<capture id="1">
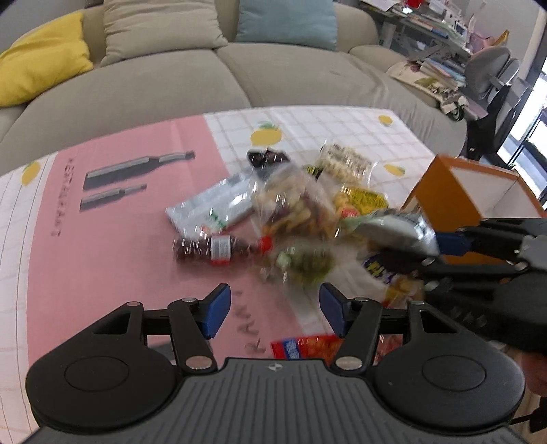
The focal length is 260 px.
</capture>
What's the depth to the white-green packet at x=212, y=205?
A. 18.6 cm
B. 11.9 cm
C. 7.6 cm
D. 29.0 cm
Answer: D
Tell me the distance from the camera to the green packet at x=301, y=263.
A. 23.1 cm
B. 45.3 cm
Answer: A
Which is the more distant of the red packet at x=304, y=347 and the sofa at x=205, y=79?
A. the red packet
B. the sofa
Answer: B
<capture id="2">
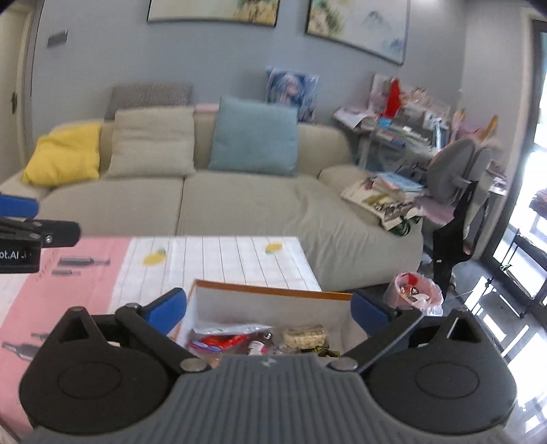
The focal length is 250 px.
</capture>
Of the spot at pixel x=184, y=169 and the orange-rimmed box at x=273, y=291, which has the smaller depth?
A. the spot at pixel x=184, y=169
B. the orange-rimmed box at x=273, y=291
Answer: B
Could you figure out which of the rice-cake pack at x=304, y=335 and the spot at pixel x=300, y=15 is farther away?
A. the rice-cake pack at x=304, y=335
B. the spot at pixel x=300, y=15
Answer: B
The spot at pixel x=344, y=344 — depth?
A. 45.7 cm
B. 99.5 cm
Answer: A
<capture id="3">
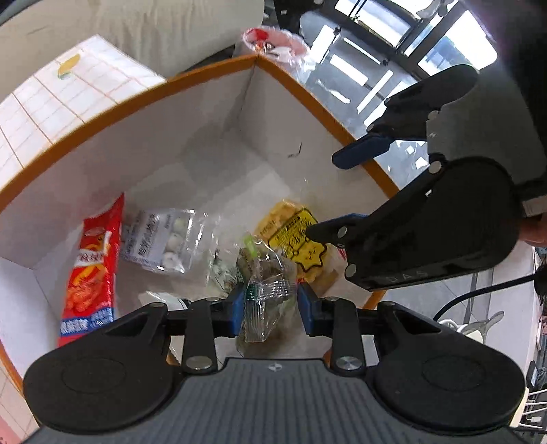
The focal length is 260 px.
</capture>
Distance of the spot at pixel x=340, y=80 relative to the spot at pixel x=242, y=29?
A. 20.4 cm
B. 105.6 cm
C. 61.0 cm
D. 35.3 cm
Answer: B
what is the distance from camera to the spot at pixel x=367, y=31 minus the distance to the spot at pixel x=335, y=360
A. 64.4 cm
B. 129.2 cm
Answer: B
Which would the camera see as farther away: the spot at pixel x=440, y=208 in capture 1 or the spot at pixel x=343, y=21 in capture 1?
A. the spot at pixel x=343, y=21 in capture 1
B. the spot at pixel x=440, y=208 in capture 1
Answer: A
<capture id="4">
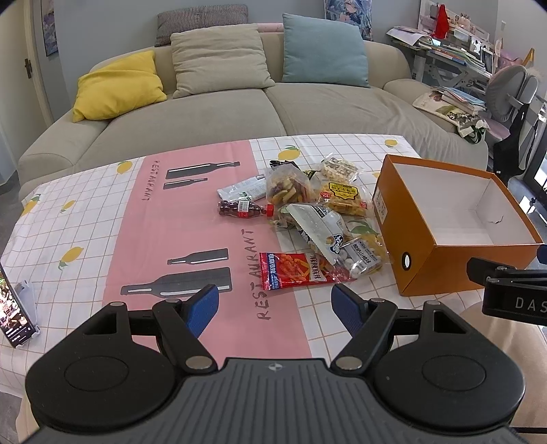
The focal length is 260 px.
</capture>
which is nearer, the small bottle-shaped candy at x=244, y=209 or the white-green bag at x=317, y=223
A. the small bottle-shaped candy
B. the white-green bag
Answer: B
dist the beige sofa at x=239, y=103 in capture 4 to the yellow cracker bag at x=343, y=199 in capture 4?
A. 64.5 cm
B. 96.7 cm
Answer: A
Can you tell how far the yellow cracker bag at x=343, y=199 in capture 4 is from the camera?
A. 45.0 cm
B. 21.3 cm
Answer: A
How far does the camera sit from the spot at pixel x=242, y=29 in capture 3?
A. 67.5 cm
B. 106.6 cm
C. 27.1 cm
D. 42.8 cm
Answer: A
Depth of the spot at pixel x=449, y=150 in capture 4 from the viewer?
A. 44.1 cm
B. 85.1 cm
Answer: B
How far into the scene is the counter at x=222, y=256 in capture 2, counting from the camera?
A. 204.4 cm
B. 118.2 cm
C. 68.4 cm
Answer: C
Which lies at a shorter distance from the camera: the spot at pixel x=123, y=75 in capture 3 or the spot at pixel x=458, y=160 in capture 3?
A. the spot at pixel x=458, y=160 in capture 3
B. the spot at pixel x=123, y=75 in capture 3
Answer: A
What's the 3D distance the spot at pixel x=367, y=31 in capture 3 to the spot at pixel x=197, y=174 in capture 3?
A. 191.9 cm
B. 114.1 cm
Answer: A
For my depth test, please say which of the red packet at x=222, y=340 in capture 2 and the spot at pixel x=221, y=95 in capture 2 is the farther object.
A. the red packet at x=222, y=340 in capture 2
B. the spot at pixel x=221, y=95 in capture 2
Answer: B
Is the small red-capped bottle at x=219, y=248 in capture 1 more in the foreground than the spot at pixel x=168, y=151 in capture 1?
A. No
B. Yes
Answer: B
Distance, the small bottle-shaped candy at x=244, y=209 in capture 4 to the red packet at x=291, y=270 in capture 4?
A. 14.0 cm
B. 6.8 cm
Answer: A
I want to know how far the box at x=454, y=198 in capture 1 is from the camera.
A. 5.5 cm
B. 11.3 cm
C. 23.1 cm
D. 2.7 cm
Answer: C
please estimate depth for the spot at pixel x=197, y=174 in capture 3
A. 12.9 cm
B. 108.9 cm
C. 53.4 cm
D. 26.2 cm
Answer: D
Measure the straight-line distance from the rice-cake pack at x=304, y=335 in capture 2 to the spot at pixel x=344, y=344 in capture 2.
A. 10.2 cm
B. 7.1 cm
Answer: A
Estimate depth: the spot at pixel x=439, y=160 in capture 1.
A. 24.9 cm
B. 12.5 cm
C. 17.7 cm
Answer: A
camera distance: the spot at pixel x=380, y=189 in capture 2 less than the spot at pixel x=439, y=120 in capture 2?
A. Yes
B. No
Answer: A
